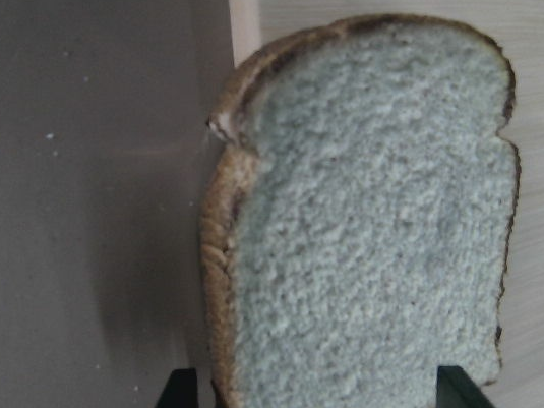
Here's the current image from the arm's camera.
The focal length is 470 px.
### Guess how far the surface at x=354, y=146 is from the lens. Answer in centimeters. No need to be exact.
Depth: 13 centimeters.

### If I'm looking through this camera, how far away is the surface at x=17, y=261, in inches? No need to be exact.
Looks like 5 inches.

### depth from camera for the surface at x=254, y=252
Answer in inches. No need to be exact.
About 5 inches.

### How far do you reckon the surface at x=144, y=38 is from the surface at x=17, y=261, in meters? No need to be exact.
Roughly 0.07 meters.

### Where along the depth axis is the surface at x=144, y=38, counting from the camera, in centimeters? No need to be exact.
Roughly 12 centimeters.

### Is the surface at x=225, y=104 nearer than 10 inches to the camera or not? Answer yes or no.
Yes

